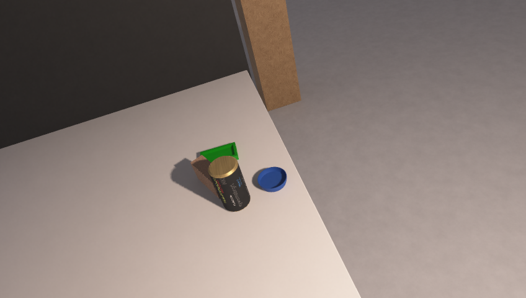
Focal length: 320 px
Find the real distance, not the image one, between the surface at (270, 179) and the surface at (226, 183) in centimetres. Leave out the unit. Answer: 14.8
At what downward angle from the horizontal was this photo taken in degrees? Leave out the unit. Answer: 40
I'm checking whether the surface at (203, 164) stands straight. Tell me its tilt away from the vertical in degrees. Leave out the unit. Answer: 90
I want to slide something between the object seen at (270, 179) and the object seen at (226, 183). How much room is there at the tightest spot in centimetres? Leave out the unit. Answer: 3.0
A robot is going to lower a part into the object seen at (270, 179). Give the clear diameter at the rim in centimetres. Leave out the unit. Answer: 6.9
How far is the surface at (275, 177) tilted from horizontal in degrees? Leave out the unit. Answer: 0
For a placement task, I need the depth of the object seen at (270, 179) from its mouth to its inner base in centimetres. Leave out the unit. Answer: 1.3
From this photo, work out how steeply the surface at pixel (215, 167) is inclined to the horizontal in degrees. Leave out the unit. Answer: 0
